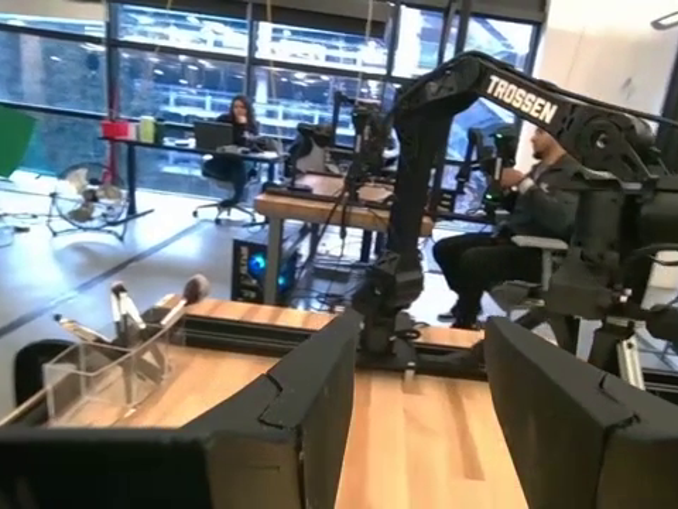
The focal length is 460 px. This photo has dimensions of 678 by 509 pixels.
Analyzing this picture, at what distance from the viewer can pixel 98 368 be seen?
1.836ft

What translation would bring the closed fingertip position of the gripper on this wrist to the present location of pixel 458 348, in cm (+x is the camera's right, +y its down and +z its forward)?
(17.9, 13.6, 63.4)

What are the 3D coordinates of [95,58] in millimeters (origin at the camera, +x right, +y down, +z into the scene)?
(-2250, -1821, 4469)

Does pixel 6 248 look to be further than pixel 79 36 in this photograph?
No

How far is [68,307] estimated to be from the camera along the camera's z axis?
2.675 meters

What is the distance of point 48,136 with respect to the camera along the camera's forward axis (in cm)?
455.4

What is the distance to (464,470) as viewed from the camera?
50.1 cm

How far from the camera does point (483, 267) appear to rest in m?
2.038

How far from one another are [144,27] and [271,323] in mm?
4537

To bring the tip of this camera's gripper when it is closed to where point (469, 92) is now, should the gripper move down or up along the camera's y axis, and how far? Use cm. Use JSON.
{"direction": "up", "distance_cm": 21.6}

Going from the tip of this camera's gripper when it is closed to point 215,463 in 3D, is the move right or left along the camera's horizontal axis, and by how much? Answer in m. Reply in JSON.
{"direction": "left", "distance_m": 0.030}

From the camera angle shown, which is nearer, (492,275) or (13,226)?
(492,275)

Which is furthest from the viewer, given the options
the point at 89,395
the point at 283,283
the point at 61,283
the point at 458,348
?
the point at 61,283

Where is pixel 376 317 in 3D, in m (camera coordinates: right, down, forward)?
(0.058, 0.095, 0.686)

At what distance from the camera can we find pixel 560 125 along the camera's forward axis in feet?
1.473

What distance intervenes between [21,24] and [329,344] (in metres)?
5.654

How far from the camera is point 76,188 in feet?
13.003

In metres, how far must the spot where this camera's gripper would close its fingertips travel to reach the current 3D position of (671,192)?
0.399

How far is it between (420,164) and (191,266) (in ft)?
10.039

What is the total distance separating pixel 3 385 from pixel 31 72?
3718mm

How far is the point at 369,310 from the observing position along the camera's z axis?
27.02 inches

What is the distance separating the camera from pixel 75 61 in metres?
4.490

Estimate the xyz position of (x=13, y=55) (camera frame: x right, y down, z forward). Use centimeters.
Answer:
(-299.6, -183.9, 452.0)

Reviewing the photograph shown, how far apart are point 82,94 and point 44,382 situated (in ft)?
15.698

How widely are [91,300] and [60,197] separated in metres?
1.637

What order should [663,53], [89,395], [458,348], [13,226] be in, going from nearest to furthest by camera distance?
[89,395], [458,348], [663,53], [13,226]

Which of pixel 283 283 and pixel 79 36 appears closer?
pixel 283 283
